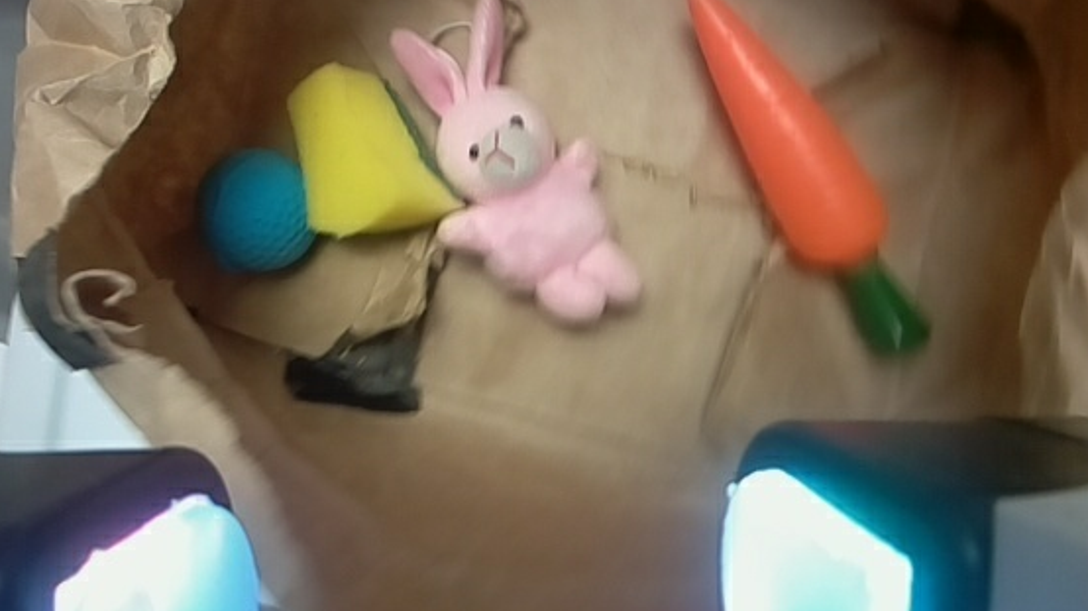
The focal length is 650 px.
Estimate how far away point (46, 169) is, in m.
0.125
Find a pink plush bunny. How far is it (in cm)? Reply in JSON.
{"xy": [521, 183], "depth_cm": 19.5}
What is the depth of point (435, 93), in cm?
20.9
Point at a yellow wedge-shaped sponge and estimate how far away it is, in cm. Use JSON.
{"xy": [360, 146], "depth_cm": 19.7}
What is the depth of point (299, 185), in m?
0.213
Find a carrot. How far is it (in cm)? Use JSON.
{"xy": [790, 134], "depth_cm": 19.2}
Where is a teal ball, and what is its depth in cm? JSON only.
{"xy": [260, 211], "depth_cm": 20.7}
